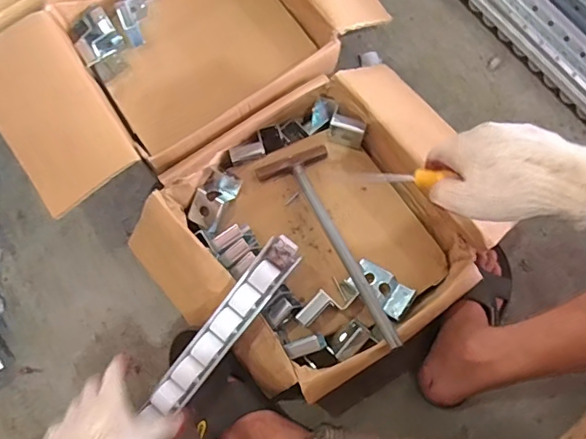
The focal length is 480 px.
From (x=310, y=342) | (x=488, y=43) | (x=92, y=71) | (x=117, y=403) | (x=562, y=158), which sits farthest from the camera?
(x=488, y=43)

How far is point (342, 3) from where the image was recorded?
715mm

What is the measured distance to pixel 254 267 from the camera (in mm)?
578

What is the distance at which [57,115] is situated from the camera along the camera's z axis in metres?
0.629

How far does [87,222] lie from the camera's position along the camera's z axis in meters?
0.739

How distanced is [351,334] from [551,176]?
0.345 meters

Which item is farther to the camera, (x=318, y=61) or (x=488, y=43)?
(x=488, y=43)

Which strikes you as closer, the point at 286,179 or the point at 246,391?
the point at 246,391

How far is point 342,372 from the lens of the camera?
0.562 meters

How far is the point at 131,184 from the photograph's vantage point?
2.517 ft

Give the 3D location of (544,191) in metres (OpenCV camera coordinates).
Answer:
(0.179, -0.020, 0.346)

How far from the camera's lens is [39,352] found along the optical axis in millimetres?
686

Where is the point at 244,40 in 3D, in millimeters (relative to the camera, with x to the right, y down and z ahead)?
(-75, -277, 750)

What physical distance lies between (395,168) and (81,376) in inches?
20.77

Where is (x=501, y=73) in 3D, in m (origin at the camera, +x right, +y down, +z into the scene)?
(0.349, -0.245, 0.812)

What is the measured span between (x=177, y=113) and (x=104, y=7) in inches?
8.03

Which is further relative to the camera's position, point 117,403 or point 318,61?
point 318,61

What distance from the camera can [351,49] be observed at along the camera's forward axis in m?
0.829

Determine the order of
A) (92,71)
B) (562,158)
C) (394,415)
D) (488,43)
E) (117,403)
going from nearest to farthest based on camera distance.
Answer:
(562,158) → (117,403) → (394,415) → (92,71) → (488,43)

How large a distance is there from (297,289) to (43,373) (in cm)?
37.7

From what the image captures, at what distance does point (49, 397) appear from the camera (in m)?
0.668

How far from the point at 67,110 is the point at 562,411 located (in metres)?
0.779

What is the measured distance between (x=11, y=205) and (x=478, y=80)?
777mm
